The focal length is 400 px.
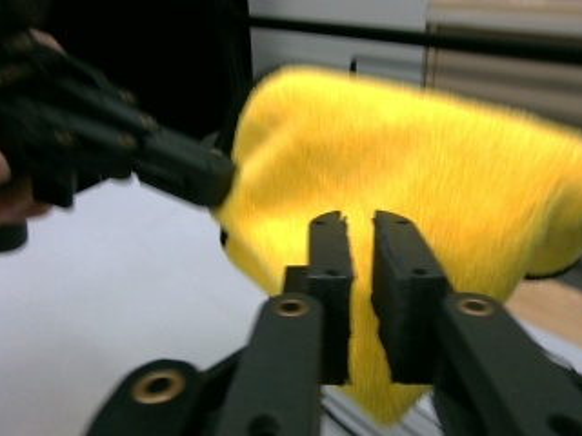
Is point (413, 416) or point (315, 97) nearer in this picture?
point (315, 97)

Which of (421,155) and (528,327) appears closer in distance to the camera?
(421,155)

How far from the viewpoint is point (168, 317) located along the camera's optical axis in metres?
0.449

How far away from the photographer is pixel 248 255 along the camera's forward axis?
0.177 meters

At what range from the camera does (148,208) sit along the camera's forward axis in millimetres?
636

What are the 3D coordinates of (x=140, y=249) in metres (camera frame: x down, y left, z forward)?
(0.043, 0.202, 0.552)

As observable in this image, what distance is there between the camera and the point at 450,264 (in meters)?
0.126

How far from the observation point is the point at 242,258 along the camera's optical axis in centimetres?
18.2

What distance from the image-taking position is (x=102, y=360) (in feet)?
1.345

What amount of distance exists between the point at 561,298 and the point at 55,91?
49.4 centimetres

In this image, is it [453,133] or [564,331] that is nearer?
[453,133]

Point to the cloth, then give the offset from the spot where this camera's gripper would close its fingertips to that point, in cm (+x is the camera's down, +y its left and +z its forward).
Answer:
[428, 173], offset (-2.4, -3.0, 2.3)

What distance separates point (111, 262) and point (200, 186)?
41.7 cm

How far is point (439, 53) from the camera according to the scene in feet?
4.376

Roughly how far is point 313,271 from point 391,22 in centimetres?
148.9

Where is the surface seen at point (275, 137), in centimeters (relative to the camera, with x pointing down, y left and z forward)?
(-3.5, 0.6, 17.0)

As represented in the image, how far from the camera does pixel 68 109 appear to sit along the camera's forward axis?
18.9 centimetres

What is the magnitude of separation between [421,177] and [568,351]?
0.341 m
